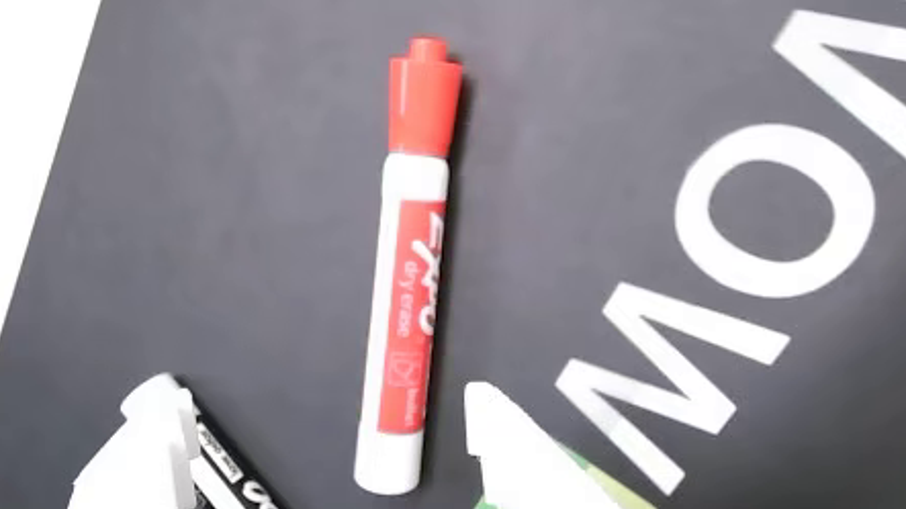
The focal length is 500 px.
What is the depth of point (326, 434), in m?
0.206
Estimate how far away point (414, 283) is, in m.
0.163
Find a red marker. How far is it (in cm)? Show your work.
Location: (403, 293)
Opposite edges: (388, 495), (429, 37)
Apparent size = √((429 - 388)² + (495 - 37)²) = 460 px
Real size ≈ 15.1 cm
Distance from the camera = focal length × real size / apparent size = 500 × 15.1 / 460 = 16.4 cm
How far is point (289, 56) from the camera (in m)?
0.184
